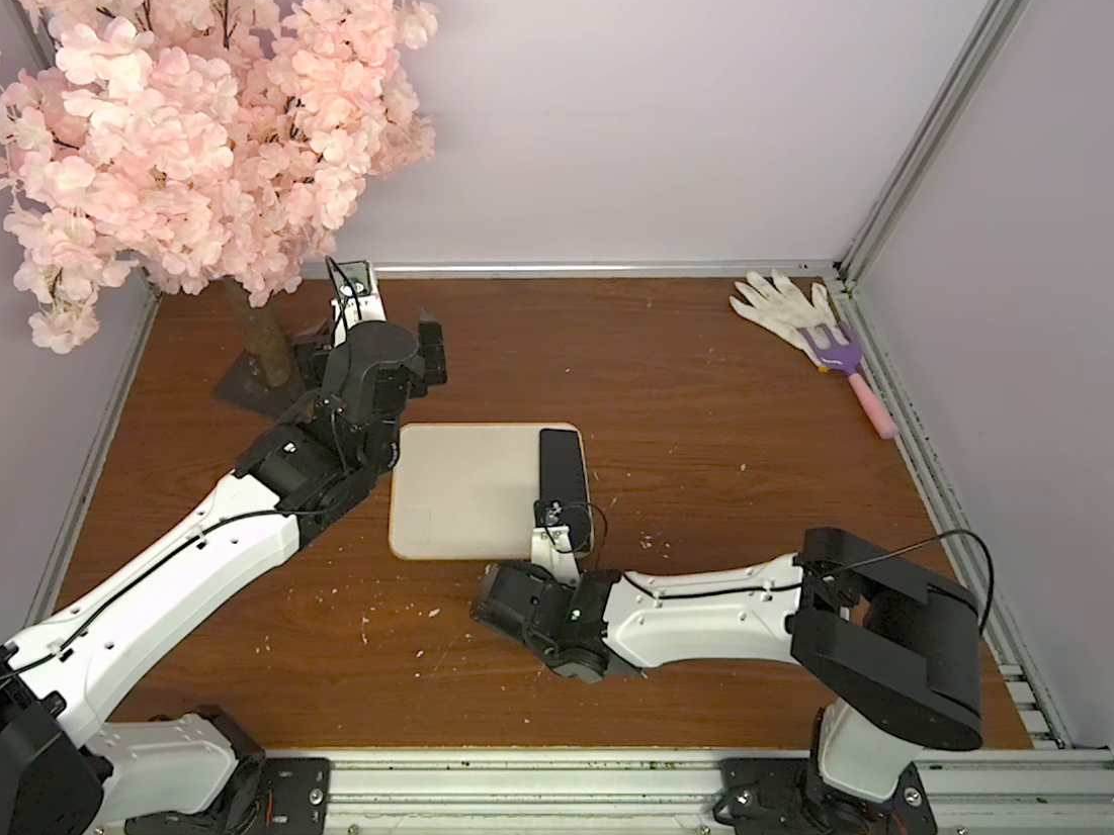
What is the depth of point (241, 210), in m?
0.71
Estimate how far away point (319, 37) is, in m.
0.71
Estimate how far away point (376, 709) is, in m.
0.81
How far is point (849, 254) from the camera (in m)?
1.24
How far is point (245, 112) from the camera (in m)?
0.75
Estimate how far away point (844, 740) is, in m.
0.57
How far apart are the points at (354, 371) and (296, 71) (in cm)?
33.8
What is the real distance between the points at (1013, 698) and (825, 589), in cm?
53.7
